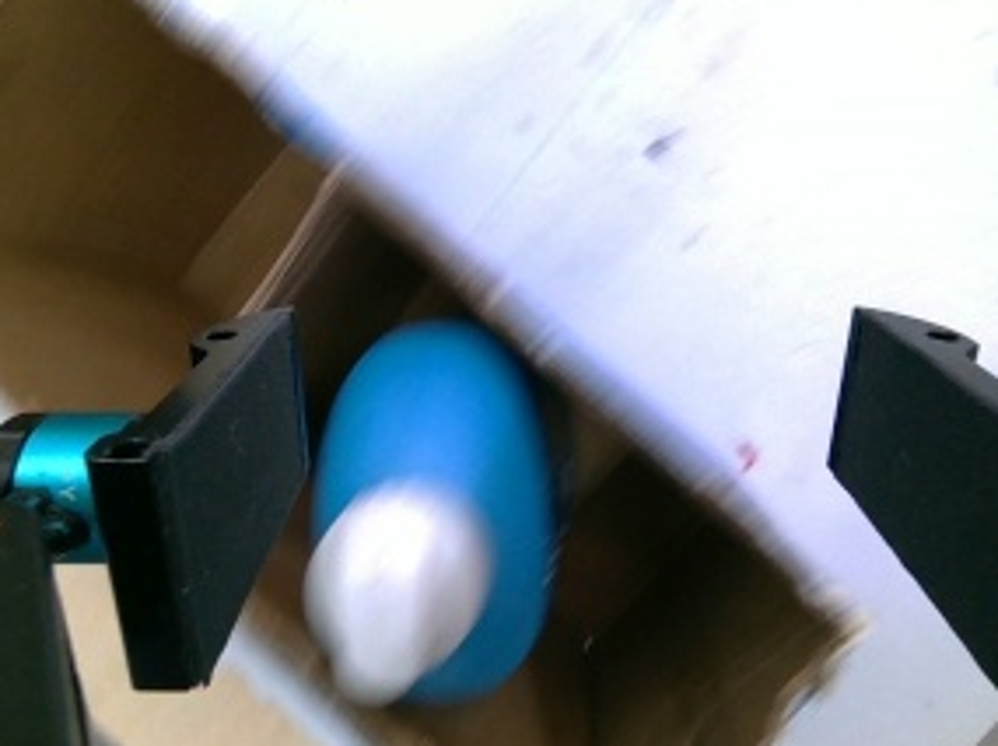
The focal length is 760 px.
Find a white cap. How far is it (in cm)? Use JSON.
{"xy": [404, 558], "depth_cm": 13.6}
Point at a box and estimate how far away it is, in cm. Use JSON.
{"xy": [89, 208], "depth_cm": 26.7}
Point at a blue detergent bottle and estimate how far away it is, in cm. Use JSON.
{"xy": [435, 492], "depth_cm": 14.9}
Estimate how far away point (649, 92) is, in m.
0.326
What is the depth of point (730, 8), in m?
0.322
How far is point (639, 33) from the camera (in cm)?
32.7
